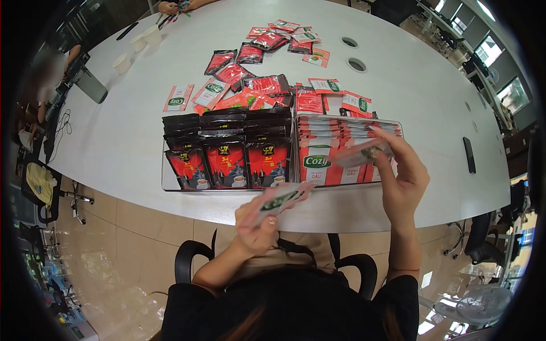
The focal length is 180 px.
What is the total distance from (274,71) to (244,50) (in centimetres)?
11.5

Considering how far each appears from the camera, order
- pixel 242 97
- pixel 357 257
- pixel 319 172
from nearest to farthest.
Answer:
pixel 319 172 < pixel 242 97 < pixel 357 257

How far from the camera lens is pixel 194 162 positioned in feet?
0.790

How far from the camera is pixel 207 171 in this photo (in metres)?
0.255

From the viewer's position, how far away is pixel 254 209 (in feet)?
0.485

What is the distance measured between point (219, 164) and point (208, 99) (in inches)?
6.60

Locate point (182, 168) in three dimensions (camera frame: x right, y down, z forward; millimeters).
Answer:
(-148, -2, 248)

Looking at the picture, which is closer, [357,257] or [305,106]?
[305,106]

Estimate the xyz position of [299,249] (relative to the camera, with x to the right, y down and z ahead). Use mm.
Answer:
(60, 212, 426)

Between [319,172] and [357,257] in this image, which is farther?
[357,257]

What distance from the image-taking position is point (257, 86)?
1.098 feet

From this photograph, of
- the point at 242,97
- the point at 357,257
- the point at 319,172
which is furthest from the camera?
the point at 357,257

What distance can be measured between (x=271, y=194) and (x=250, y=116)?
129 mm

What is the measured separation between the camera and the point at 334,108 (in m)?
0.343

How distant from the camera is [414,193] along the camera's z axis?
14.9 cm

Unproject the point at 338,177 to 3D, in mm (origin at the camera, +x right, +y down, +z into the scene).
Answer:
(107, 13, 288)

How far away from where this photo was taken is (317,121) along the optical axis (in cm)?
25.1

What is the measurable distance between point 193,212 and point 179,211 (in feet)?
0.101

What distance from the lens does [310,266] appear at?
1.350ft

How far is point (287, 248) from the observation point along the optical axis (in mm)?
437

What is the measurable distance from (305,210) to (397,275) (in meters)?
0.239

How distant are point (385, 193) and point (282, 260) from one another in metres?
0.320
